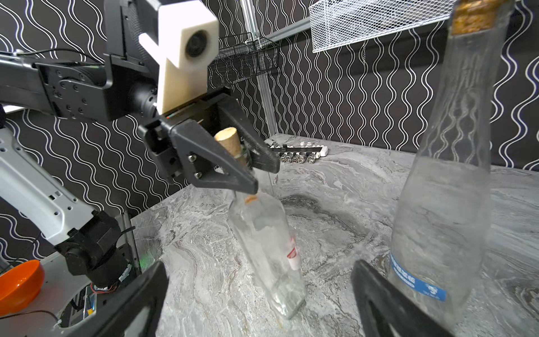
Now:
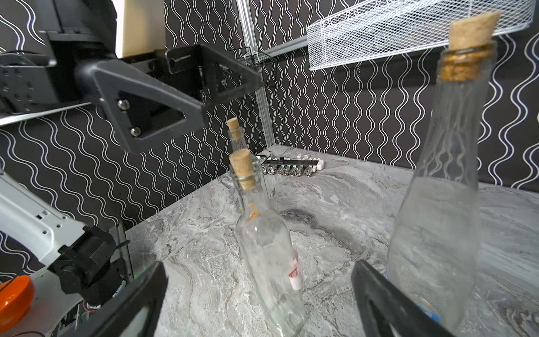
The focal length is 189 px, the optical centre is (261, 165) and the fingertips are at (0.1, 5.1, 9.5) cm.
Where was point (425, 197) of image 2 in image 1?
[430, 178]
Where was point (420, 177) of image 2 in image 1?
[424, 156]
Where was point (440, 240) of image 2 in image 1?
[447, 222]
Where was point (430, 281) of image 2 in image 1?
[435, 261]
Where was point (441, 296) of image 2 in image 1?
[447, 275]
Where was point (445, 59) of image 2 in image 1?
[458, 8]
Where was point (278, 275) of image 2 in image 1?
[278, 257]
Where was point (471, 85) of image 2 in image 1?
[486, 37]
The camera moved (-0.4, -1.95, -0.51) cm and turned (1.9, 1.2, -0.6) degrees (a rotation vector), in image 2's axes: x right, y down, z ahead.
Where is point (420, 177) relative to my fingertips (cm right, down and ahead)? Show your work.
Match in image 1: (424, 156)
Lens distortion: small, but non-square pixels can throw off triangulation
Estimated depth: about 17.8 cm
Right of the camera = (x - centre x) * depth / focal length = (420 - 261) * 17.8 / 189 = 15.0 cm
Down from the camera = (y - centre y) * depth / focal length = (177 - 165) * 17.8 / 189 = 1.1 cm
From the fingertips = (right, down, depth) - fingertips = (15.0, 1.1, 17.8) - (0.1, 5.1, 9.5) = (14.9, -4.0, 8.3) cm
Between the fingers? no
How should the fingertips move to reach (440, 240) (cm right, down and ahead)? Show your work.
Match in image 1: (447, 222)
Lens distortion: small, but non-square pixels can throw off triangulation
Estimated depth: about 17.2 cm
Right of the camera: about 16.4 cm
Down from the camera: about 6.4 cm
From the fingertips = (right, down, depth) - fingertips = (16.4, 6.4, 17.2) - (0.1, 5.1, 9.5) = (16.3, 1.3, 7.7) cm
Between the fingers? no
